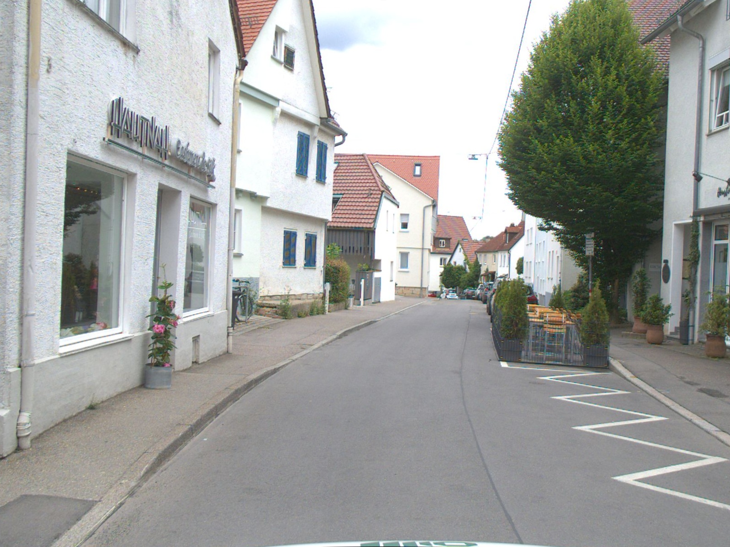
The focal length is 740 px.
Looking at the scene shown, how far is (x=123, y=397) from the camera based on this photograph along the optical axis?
775 centimetres

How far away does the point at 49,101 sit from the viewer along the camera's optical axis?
19.6 ft

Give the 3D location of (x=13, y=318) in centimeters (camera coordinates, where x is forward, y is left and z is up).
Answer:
(557, 263, -32)

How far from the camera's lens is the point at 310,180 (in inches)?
946

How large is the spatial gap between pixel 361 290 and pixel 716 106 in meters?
21.8

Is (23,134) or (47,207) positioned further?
(47,207)

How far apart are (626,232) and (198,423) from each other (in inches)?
689

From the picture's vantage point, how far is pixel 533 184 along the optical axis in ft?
73.0

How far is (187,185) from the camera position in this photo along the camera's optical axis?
980 cm

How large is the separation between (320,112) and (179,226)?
14.7 metres

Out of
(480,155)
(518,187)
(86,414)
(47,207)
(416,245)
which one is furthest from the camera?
(416,245)

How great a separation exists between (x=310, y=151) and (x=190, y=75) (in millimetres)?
14186

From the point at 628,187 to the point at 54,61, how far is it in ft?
56.9

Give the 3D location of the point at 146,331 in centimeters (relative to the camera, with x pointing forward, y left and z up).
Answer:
(854, 251, -64)

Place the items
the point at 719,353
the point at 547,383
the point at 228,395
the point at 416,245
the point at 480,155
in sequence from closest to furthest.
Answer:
the point at 228,395 < the point at 547,383 < the point at 719,353 < the point at 480,155 < the point at 416,245

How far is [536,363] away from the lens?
45.1 ft

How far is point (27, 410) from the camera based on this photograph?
5720 mm

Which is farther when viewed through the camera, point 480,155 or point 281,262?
point 480,155

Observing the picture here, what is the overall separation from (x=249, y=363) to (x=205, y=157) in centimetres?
342

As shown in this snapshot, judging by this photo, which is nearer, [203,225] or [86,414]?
[86,414]

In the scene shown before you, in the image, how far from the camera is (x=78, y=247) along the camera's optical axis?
10293mm

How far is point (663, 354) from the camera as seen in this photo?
15.0 metres

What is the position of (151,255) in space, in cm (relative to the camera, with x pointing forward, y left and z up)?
(860, 247, 20)
